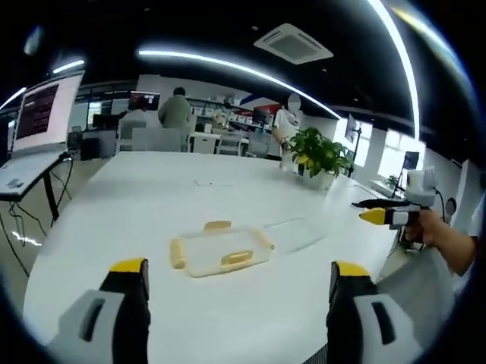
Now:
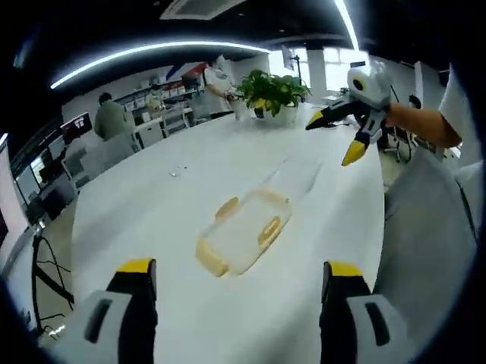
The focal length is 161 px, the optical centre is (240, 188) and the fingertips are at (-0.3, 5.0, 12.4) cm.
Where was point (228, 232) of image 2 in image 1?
[205, 243]
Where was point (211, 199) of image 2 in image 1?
[211, 214]
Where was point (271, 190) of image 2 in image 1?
[263, 233]
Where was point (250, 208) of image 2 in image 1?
[238, 236]
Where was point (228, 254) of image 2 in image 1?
[193, 258]
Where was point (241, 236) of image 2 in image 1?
[214, 252]
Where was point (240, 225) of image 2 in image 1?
[219, 244]
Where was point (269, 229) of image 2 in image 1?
[237, 257]
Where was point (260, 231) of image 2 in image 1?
[227, 254]
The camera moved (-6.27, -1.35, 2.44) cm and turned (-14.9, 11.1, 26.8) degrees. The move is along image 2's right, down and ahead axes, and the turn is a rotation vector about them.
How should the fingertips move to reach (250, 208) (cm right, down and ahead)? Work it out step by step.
Match in image 1: (238, 236)
Lens distortion: small
Without the rotation = (238, 236) rotated by (14.9, -11.1, -26.8) degrees = (220, 197)
Shift in x = 220 - 250 = -30 px
Pixels from centre = 220 - 240 = -20 px
Depth = (focal length · move right - pixels from centre · move ahead) / shift = (161 · (-6.27) - (-20) · 2.44) / (-30) = (-1009.47 - (-48.8)) / (-30) = -960.67 / (-30) = 32.0 cm
Right of the camera = (x - centre x) · depth / focal length = (250 - 240) · 32.0 / 161 = 2.0 cm
Down from the camera = (y - centre y) · depth / focal length = (208 - 188) · 32.0 / 161 = 4.0 cm
From the fingertips = (right, down, depth) - fingertips = (2.0, 4.0, 32.0) - (-0.3, 5.0, 12.4) = (2.3, -1.0, 19.6) cm
Between the fingers? no
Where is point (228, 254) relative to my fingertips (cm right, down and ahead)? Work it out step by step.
Match in image 1: (193, 258)
Lens distortion: small
Without the rotation = (193, 258) rotated by (14.9, -11.1, -26.8) degrees = (191, 236)
Shift in x = 191 - 228 = -37 px
Pixels from centre = 191 - 240 = -49 px
Depth = (focal length · move right - pixels from centre · move ahead) / shift = (161 · (-6.27) - (-49) · 2.44) / (-37) = (-1009.47 - (-119.56)) / (-37) = -889.91 / (-37) = 24.1 cm
Right of the camera ≈ -1.9 cm
Down from the camera ≈ 10.6 cm
From the fingertips = (right, down, depth) - fingertips = (-1.9, 10.6, 24.1) - (-0.3, 5.0, 12.4) = (-1.6, 5.6, 11.7) cm
Between the fingers? no
